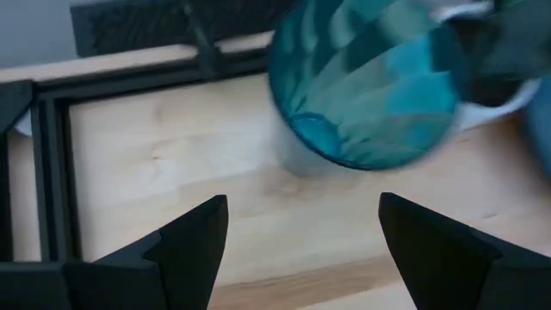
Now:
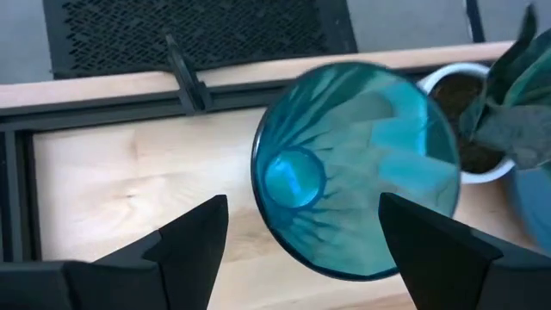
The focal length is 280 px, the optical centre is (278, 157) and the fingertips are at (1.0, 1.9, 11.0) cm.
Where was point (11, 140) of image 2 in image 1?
[51, 107]
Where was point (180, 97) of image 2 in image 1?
[199, 64]
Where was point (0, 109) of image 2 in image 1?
[42, 81]
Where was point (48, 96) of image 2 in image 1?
[82, 69]
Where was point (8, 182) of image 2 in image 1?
[49, 145]
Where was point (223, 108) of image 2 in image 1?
[239, 71]
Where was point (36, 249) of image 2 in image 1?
[74, 214]
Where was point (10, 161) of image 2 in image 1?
[51, 126]
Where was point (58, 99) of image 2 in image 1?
[91, 70]
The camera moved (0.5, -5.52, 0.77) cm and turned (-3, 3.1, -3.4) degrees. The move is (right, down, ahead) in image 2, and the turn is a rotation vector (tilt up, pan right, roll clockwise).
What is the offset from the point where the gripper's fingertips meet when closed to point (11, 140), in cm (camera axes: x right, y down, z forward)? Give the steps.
Same point in image 1: (51, 107)
Lens distortion: small
Corrected for the turn = (51, 107) rotated by (3, -3.1, 3.4) degrees = (26, 74)
Shift in y = 74 − 140 = -66 px
Pixels from centre = 74 − 157 = -83 px
Depth = (focal length × move down − pixels from centre × move ahead) / shift = (280 × (-5.52) − (-83) × 0.77) / (-66) = (-1545.6 − (-63.91)) / (-66) = -1481.69 / (-66) = 22.4 cm
Right of the camera ≈ -21.6 cm
Down from the camera ≈ -1.4 cm
Offset = (right, down, depth) − fingertips = (-21.6, -1.4, 22.4) − (1.0, 1.9, 11.0) = (-22.6, -3.3, 11.4) cm
Between the fingers? no
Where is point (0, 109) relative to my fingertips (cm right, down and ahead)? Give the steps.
Same point in image 1: (42, 81)
Lens distortion: small
Corrected for the turn = (42, 81) rotated by (3, -3.1, 3.4) degrees = (16, 45)
Shift in y = 45 − 109 = -64 px
Pixels from centre = 45 − 157 = -112 px
Depth = (focal length × move down − pixels from centre × move ahead) / shift = (280 × (-5.52) − (-112) × 0.77) / (-64) = (-1545.6 − (-86.24)) / (-64) = -1459.36 / (-64) = 22.8 cm
Right of the camera ≈ -22.9 cm
Down from the camera ≈ -4.0 cm
Offset = (right, down, depth) − fingertips = (-22.9, -4.0, 22.8) − (1.0, 1.9, 11.0) = (-23.9, -5.9, 11.8) cm
Between the fingers? no
